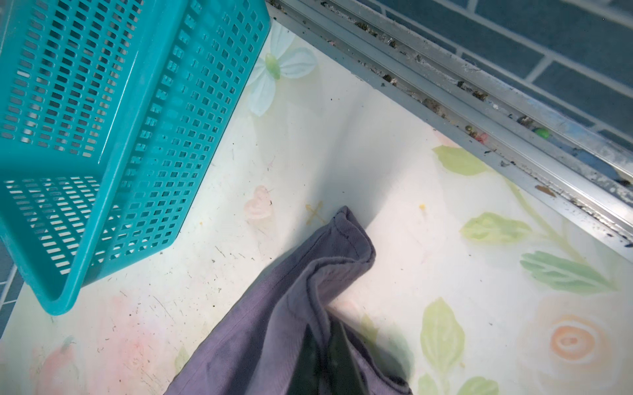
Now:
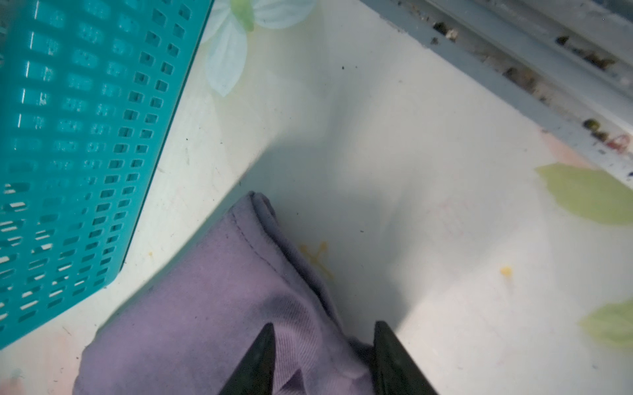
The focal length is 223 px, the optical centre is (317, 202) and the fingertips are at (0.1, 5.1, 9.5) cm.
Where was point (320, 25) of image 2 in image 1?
[319, 77]
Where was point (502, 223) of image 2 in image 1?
[418, 179]
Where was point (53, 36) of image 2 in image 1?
[171, 76]
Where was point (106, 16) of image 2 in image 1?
[196, 66]
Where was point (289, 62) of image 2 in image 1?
[301, 96]
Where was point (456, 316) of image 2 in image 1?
[397, 237]
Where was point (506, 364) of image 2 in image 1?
[426, 262]
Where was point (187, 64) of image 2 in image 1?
[237, 98]
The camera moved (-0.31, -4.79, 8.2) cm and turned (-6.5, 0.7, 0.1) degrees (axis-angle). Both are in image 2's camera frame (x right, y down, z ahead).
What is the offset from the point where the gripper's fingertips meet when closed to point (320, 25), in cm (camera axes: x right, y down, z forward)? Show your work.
Match in image 1: (319, 77)
Lens distortion: small, but non-square pixels can throw off triangulation
Depth ≈ 12.6 cm
Right of the camera ≈ 0.2 cm
Down from the camera ≈ -9.3 cm
Offset = (right, down, depth) - fingertips = (0.2, -9.3, 12.6) - (0.1, 5.1, 9.5) = (0.1, -14.4, 3.1) cm
Between the fingers? no
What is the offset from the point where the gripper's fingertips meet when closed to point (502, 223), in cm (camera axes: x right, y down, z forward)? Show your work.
Match in image 1: (418, 179)
Lens distortion: small
Without the rotation = (418, 179) rotated by (6.5, -0.7, -0.1) degrees = (416, 153)
Shift in x = 416 - 502 = -86 px
Pixels from centre = 416 - 317 = 99 px
Depth = (focal length × move right - pixels from centre × move ahead) / shift = (223 × (-0.31) - 99 × 8.2) / (-86) = (-69.13 - 811.8) / (-86) = -880.93 / (-86) = 10.2 cm
Right of the camera = (x - centre x) × depth / focal length = (502 - 317) × 10.2 / 223 = 8.5 cm
Down from the camera = (y - centre y) × depth / focal length = (223 - 202) × 10.2 / 223 = 1.0 cm
Offset = (right, down, depth) - fingertips = (8.5, 1.0, 10.2) - (0.1, 5.1, 9.5) = (8.4, -4.1, 0.7) cm
Between the fingers? no
